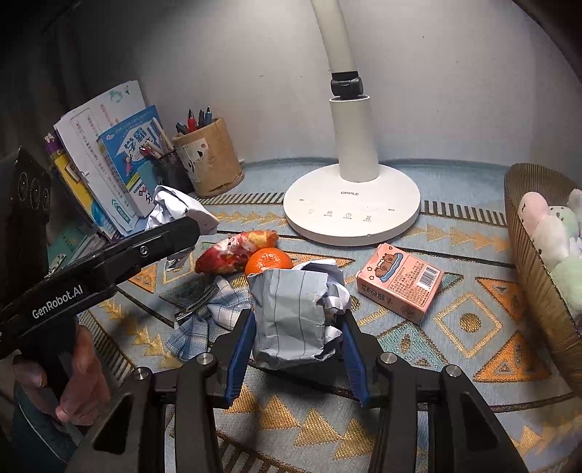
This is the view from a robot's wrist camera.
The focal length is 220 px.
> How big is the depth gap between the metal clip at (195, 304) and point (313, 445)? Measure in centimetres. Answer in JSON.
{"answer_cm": 8.1}
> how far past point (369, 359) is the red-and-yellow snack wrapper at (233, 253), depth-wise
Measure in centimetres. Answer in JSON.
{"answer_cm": 11.7}
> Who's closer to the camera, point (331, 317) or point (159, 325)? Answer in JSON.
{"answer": "point (331, 317)"}
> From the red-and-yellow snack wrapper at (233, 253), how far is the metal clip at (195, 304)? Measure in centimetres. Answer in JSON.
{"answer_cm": 5.7}
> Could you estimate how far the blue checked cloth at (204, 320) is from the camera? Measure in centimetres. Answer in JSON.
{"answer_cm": 17.3}
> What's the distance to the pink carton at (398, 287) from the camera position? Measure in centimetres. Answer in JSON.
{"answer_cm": 13.9}
